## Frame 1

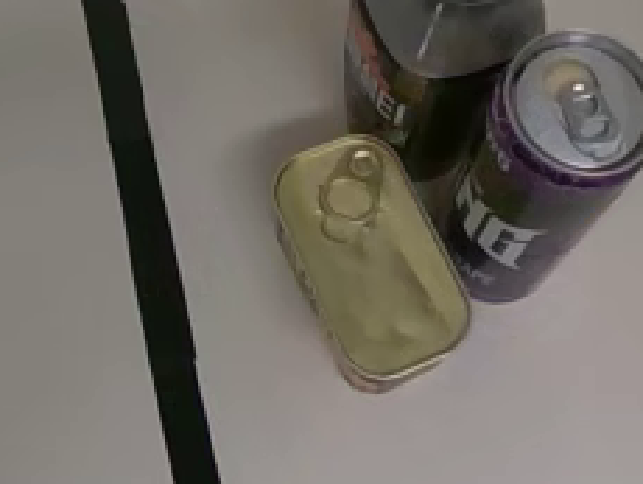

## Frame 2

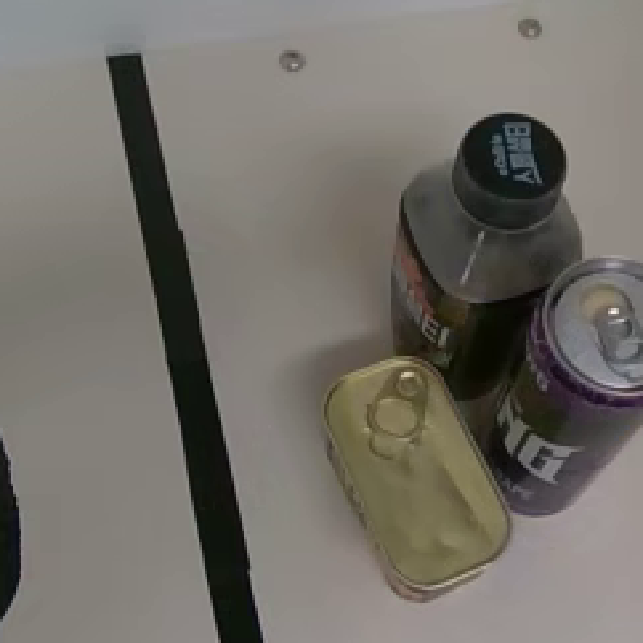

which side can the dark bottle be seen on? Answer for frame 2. right
